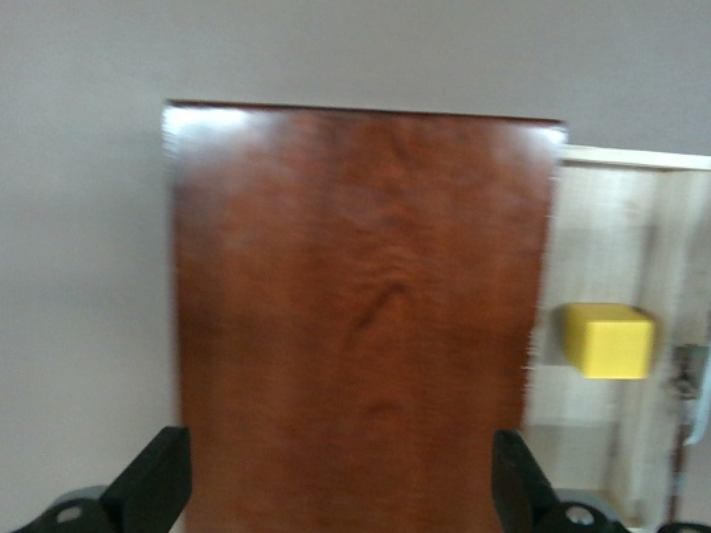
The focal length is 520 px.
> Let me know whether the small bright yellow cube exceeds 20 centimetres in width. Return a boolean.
False
